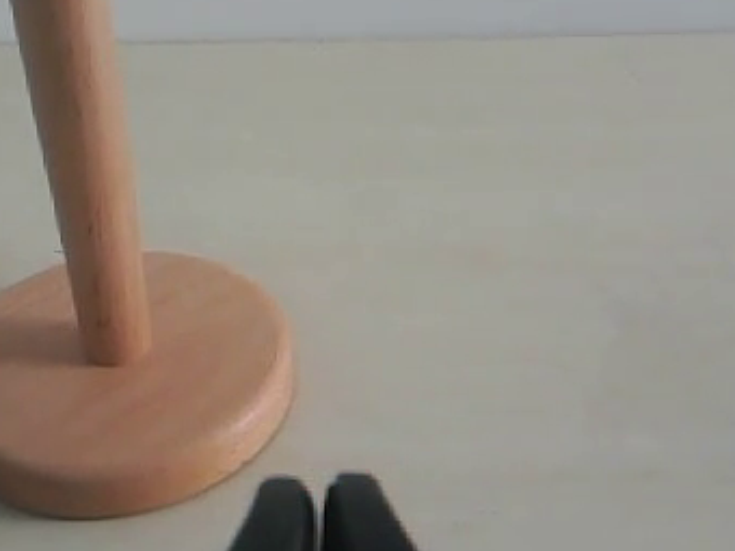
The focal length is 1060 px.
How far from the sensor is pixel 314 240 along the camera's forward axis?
48.4cm

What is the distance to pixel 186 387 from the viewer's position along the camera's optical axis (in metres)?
0.37

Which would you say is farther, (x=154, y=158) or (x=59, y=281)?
(x=154, y=158)

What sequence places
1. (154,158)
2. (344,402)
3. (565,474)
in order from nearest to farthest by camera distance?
(565,474) → (344,402) → (154,158)

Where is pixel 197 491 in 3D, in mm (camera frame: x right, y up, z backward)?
(-56, -72, -352)

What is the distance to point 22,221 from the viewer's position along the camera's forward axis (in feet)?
1.63

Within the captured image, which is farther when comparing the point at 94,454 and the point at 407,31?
the point at 407,31

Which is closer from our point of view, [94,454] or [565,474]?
[94,454]

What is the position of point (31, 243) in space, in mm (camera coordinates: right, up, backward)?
(-153, 15, -480)

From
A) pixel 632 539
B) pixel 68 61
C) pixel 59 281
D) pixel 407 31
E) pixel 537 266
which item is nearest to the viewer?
pixel 68 61

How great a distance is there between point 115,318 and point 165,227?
131 millimetres

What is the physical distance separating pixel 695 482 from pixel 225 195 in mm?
259

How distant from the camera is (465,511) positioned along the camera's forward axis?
13.77 inches

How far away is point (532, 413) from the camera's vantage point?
15.30 inches

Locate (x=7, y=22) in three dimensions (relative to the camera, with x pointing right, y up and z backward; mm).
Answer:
(-224, 157, -656)

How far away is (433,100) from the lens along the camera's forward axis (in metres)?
0.60

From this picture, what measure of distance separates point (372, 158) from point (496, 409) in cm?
19.5

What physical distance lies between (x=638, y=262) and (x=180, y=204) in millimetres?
214

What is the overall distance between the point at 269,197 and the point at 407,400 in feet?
0.52

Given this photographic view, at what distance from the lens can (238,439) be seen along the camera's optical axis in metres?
0.36

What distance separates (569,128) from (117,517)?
334 mm

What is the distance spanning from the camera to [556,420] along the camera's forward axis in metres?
0.39

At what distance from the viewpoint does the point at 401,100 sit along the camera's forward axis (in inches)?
23.70
